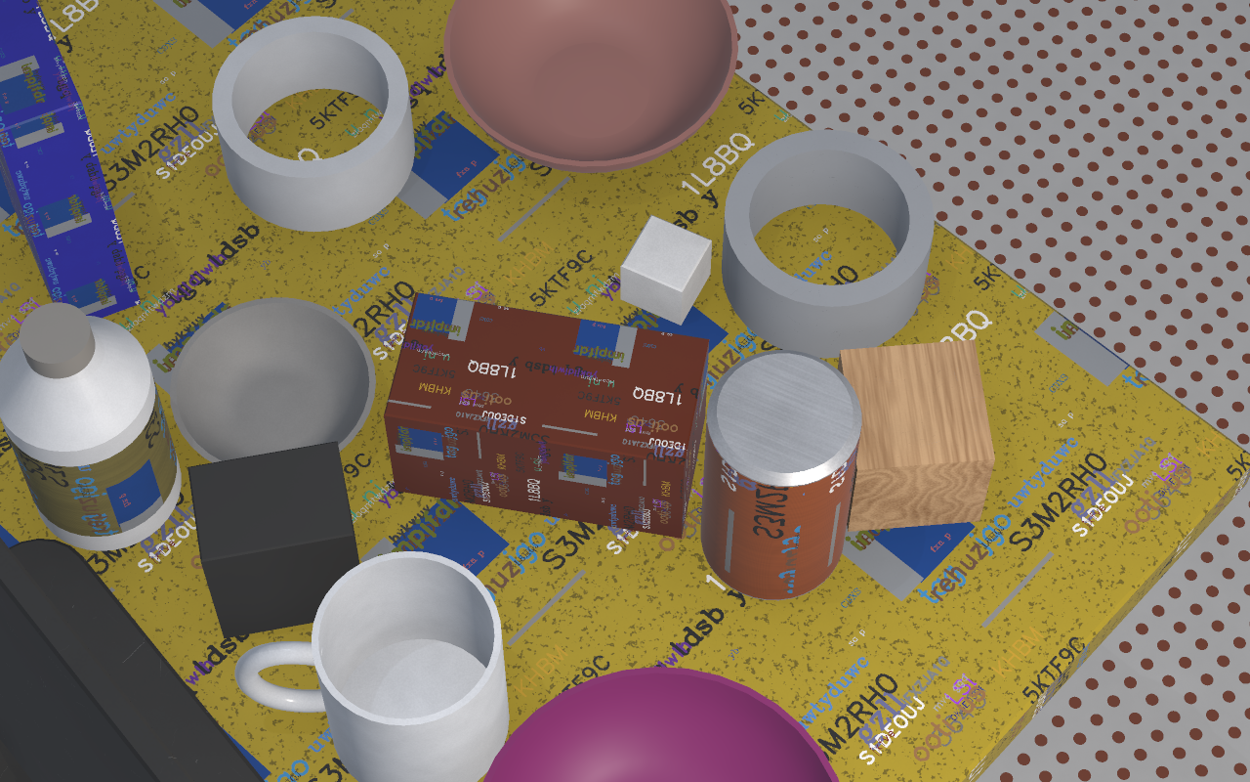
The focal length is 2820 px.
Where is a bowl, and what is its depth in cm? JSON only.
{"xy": [590, 75], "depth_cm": 142.5}
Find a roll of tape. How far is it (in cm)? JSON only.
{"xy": [830, 182], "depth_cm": 137.5}
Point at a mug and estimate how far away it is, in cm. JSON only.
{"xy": [399, 667], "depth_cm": 126.8}
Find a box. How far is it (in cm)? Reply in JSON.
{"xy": [547, 413], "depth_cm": 125.0}
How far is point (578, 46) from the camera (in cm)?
143.4
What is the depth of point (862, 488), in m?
1.267
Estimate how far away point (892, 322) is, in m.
1.341
